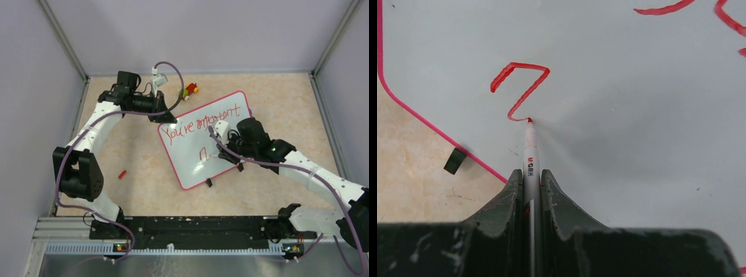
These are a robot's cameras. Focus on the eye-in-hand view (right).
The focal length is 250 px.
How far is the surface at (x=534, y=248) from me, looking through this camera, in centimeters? Its depth is about 8.8 centimeters.
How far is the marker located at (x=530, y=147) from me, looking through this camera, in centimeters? Its depth is about 15.4 centimeters.
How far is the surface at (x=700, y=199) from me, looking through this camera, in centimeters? Its depth is about 18.1 centimeters.
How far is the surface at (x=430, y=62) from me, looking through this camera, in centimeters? Its depth is about 18.9 centimeters.
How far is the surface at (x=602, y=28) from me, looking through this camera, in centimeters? Its depth is about 13.7 centimeters.
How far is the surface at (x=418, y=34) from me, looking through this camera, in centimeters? Its depth is about 17.7 centimeters.
